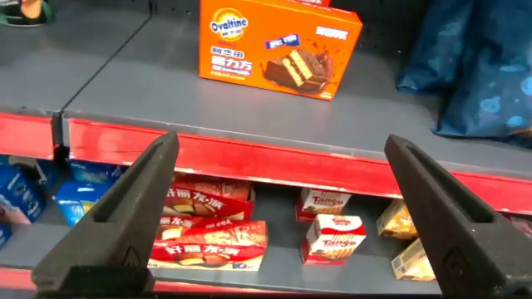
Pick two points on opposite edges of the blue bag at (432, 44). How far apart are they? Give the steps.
Physical span ≈ 6.9 cm
Edges: (417, 40), (462, 52)
Span in the image = √((462 - 417)² + (52 - 40)²) = 47 px
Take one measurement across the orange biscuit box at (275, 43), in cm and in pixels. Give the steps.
Physical span ≈ 17.9 cm
Edges: (200, 30), (349, 57)
Span in the image = √((349 - 200)² + (57 - 30)²) = 151 px
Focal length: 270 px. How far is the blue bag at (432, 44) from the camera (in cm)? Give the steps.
Distance from the camera = focal length × physical span / span in the image = 270 × 6.9 / 47 = 39.6 cm
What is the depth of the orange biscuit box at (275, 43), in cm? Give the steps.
Distance from the camera = focal length × physical span / span in the image = 270 × 17.9 / 151 = 32.0 cm
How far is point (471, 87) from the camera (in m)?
0.327
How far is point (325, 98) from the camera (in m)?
0.355
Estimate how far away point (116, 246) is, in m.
0.069
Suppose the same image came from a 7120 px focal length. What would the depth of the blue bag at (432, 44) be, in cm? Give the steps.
Distance from the camera = focal length × physical span / span in the image = 7120 × 6.9 / 47 = 1045.3 cm
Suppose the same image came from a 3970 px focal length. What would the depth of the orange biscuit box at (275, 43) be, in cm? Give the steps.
Distance from the camera = focal length × physical span / span in the image = 3970 × 17.9 / 151 = 470.6 cm
